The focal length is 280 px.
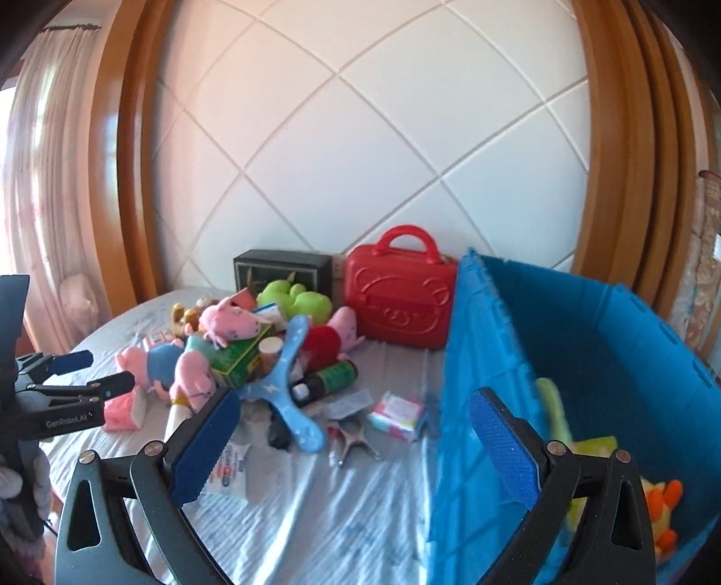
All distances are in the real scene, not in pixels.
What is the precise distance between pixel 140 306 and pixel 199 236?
1.141 feet

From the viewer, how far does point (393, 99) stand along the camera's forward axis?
57.8 centimetres

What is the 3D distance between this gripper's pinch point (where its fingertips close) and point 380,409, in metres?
0.37

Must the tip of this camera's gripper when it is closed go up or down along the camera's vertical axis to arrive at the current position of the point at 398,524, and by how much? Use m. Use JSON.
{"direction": "down", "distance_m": 0.274}

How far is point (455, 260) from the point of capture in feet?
2.06

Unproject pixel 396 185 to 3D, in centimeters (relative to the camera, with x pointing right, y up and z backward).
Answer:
(11.1, 32.5, -68.7)

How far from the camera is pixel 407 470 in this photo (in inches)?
15.41

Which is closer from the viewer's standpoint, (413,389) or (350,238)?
(413,389)

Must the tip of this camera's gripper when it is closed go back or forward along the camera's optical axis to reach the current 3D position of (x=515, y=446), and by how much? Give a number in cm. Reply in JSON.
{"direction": "back", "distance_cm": 5.8}

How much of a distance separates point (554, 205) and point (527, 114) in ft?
0.89

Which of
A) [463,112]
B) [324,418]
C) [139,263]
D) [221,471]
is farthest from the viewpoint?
[139,263]

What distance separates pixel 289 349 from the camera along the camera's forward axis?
1.655 ft

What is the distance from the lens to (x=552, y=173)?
0.56 meters

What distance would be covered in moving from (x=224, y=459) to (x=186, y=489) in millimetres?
391

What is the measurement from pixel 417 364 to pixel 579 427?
16.94 inches

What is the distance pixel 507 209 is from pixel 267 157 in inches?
27.59

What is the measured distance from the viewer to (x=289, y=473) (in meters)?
0.38

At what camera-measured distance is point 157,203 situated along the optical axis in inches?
33.38

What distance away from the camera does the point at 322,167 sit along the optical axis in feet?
2.30

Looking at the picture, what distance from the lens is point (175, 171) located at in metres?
0.78

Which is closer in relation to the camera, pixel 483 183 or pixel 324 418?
pixel 324 418

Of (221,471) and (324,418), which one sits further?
(324,418)

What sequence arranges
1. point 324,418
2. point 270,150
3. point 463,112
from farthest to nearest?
point 270,150
point 463,112
point 324,418

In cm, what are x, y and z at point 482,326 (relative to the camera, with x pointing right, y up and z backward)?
(13.4, -2.0, -27.0)

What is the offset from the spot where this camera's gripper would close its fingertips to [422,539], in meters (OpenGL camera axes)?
(0.093, -0.288, -0.150)

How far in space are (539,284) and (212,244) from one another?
985 millimetres

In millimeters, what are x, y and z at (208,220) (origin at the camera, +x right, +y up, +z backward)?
(-511, 303, -842)
